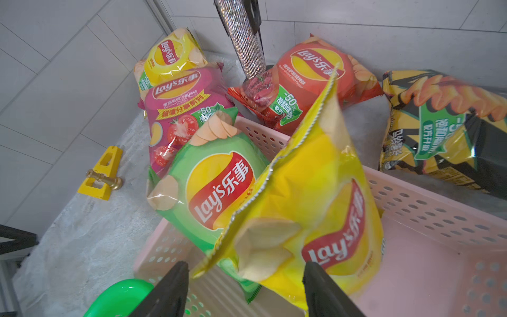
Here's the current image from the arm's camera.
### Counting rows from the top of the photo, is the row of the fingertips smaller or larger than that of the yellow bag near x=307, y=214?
The row number is larger for the fingertips.

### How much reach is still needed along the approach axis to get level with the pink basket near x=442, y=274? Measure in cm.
Close to 7.0 centimetres.

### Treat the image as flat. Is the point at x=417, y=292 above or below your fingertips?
In the image, the point at x=417, y=292 is below the fingertips.

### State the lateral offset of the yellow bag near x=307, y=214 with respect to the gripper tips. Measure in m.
For the yellow bag near x=307, y=214: 0.038 metres to the right.

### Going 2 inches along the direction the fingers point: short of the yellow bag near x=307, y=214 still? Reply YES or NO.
NO.

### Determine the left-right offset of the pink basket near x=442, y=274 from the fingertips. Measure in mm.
Probably 224 millimetres to the right.

